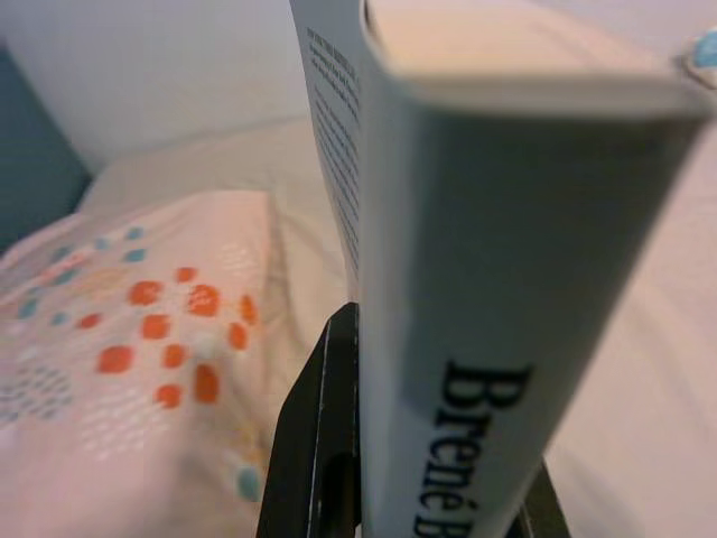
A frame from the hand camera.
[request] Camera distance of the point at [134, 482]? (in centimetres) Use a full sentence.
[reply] The camera sees the point at [134, 482] at a depth of 33 cm.
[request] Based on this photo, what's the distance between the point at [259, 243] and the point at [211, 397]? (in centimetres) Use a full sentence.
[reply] Taking depth into account, the point at [259, 243] and the point at [211, 397] are 24 cm apart.
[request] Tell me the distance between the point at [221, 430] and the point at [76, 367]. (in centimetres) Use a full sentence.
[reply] Measured in 3D, the distance from the point at [221, 430] to the point at [76, 367] is 13 cm.
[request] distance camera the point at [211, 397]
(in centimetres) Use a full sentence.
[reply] From the lens, the point at [211, 397] is about 39 cm away.
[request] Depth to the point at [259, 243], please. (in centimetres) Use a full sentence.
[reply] Along the camera's viewing axis, the point at [259, 243] is 58 cm out.
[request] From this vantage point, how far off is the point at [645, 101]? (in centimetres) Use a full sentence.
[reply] Seen from the camera, the point at [645, 101] lies at a depth of 4 cm.
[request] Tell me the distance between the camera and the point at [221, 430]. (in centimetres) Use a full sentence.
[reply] In camera coordinates, the point at [221, 430] has a depth of 38 cm.
